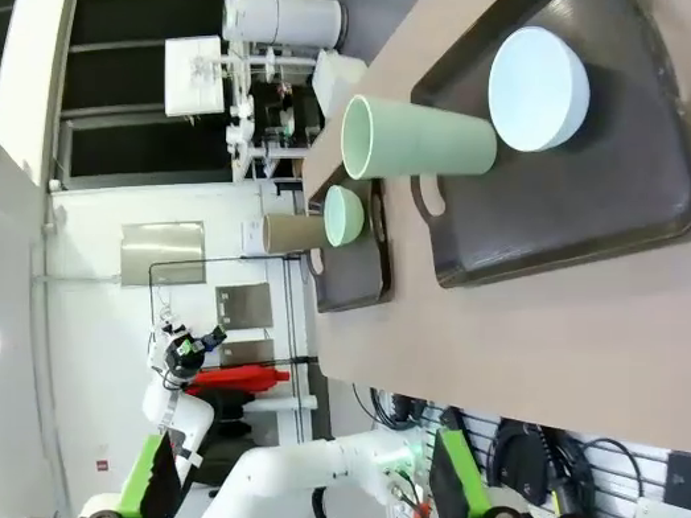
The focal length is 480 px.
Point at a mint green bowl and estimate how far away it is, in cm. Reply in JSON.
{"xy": [345, 209], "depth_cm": 82.4}
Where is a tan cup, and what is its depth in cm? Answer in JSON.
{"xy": [288, 233], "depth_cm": 96.6}
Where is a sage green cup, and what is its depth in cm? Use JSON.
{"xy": [391, 138], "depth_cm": 43.9}
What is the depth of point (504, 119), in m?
0.394
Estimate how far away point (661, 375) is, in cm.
30.4
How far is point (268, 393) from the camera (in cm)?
430.1
